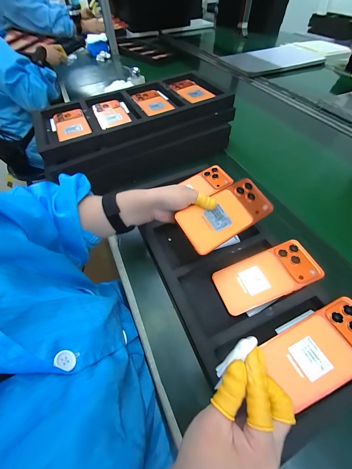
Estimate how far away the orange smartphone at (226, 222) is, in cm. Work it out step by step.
Edges: (186, 237), (260, 191)
Actual size across the view ~ 13.9 cm
Size in pixels = sqrt((260 - 186)**2 + (237 - 191)**2) = 87 px
Focal length ~ 200 px
Depth = focal length * actual size / size in pixels = 200 * 13.9 / 87 = 32.0 cm
